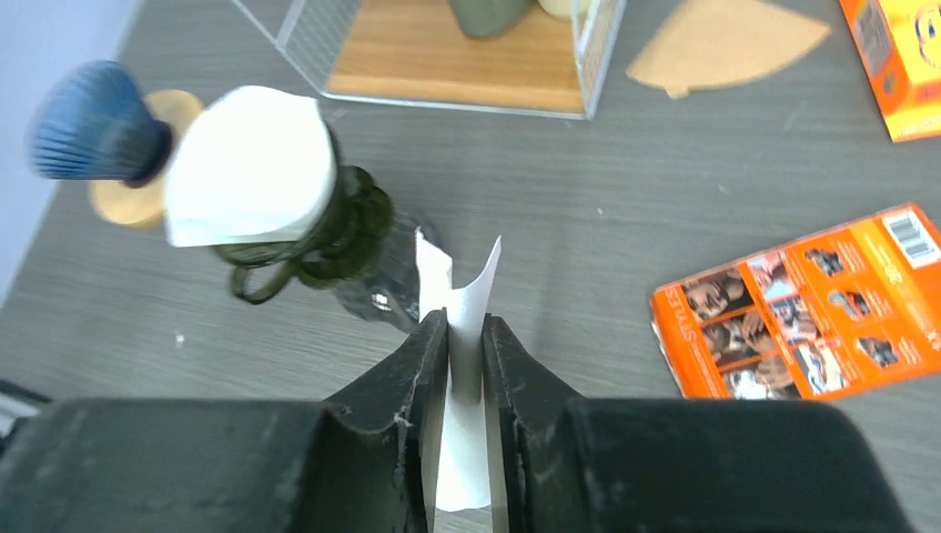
Kindly provide the distance between the blue ribbed dripper at pixel (99, 139) and the round wooden coaster at pixel (129, 205).
[A] 2.5 centimeters [B] 5.2 centimeters [C] 1.2 centimeters [D] 0.6 centimeters
[B] 5.2 centimeters

Measure the width of the blue ribbed dripper from the image.
[A] 3.5 centimeters [B] 8.5 centimeters [C] 5.5 centimeters
[B] 8.5 centimeters

camera to the blue ribbed dripper distance pls
[A] 55.4 centimeters [B] 34.6 centimeters [C] 88.6 centimeters [D] 21.6 centimeters
[B] 34.6 centimeters

